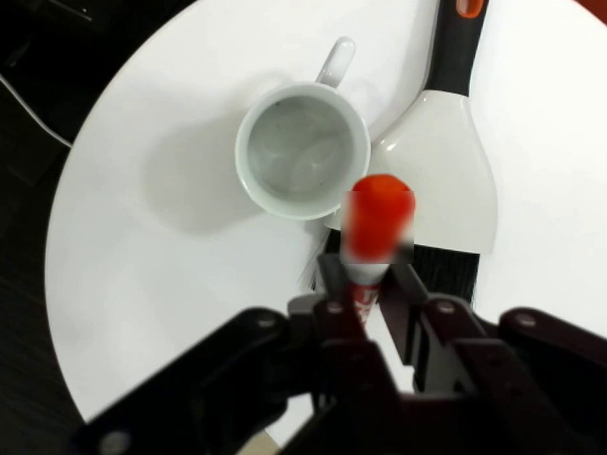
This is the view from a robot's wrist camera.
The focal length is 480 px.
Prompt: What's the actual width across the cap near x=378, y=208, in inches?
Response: About 0.7 inches across.

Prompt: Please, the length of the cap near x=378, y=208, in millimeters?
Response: Best guess, 28 millimeters.

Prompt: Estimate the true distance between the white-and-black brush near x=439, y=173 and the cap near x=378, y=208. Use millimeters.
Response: It comes to 306 millimeters.

